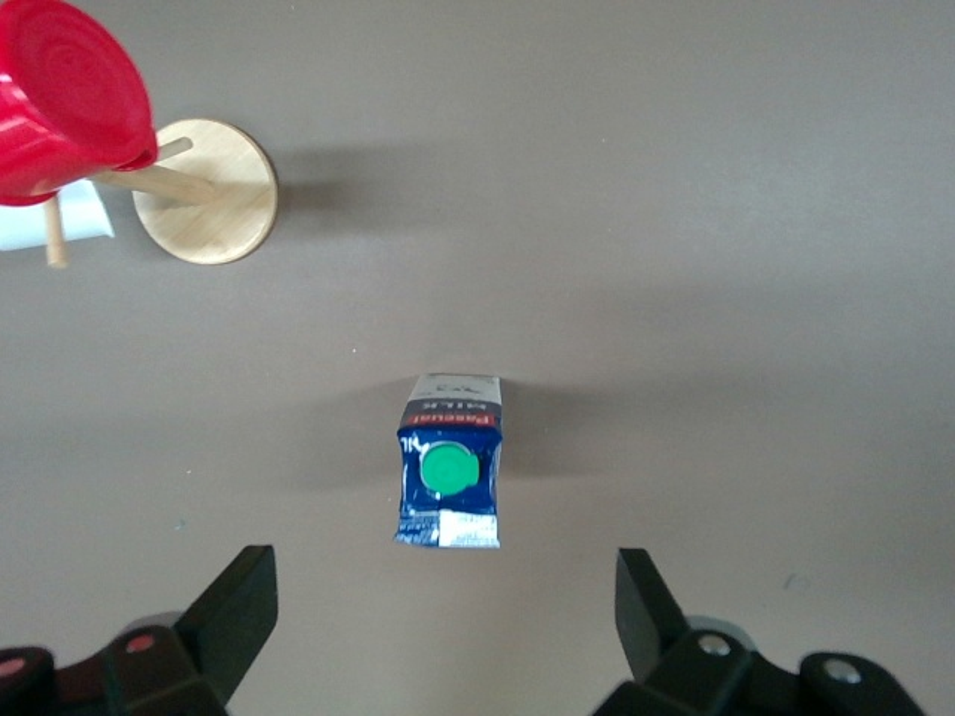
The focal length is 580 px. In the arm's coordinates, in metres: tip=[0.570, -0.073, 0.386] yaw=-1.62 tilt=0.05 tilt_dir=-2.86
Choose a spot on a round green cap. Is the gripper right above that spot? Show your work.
Round green cap: at (449, 466)
Where the gripper would land: (462, 399)
Error right in the image ≈ -0.008 m
Error up in the image ≈ -0.028 m
Image right, in the arm's axes = (cos(yaw), sin(yaw)) = (cos(-1.62), sin(-1.62)) = (-0.049, -0.999)
Image up, in the arm's axes = (-sin(yaw), cos(yaw)) = (0.999, -0.049)
Move = error right × image right + error up × image up = -0.008 × (-0.049, -0.999) + (-0.028) × (0.999, -0.049) = (-0.028, 0.009) m
New position = tip + move = (0.570, -0.073) + (-0.028, 0.009) = (0.542, -0.064) m
Distance to move = √((-0.028)² + 0.009²) = 0.029 m
Lined up (within 0.02 m)? 0.029 ≥ 0.02, so no
